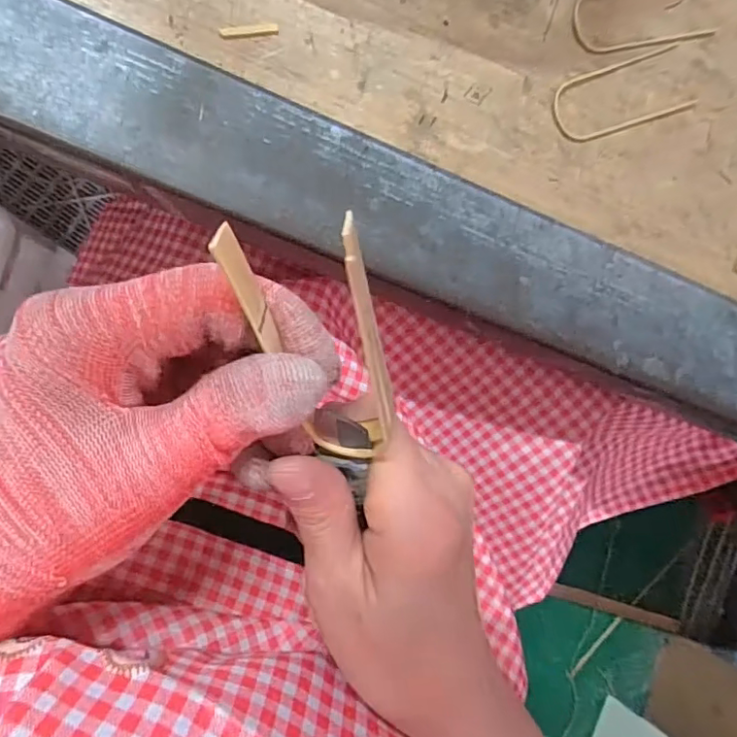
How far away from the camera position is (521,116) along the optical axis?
0.267 meters

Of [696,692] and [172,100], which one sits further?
[696,692]

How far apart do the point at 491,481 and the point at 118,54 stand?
0.322m

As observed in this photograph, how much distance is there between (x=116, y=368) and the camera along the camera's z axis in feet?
0.469

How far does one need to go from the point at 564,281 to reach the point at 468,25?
0.418 feet

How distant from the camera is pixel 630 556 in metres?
1.044

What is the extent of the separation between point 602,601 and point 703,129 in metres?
0.965

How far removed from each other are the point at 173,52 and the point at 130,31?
0.062ft

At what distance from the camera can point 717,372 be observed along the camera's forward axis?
11.28 inches

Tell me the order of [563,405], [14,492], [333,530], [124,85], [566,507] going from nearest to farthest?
[14,492] → [333,530] → [124,85] → [563,405] → [566,507]

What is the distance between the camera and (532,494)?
1.238ft

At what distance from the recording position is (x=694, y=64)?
0.286 m

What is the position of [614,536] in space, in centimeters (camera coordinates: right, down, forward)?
(43.7, 30.0, 103.9)

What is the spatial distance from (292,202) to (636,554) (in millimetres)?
1039

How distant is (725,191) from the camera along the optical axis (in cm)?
28.9

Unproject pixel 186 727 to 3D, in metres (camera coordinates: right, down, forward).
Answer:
(-0.051, 0.100, 0.155)

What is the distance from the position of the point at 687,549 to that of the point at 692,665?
0.635 ft

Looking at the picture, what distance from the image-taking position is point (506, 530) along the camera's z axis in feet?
1.286

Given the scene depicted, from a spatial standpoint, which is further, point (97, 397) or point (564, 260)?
point (564, 260)

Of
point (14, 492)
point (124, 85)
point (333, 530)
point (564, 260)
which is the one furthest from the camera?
point (564, 260)

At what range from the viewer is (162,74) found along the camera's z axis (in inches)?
8.94

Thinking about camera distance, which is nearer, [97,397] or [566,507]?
[97,397]

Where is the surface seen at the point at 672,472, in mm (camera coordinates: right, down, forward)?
(245, 84, 471)
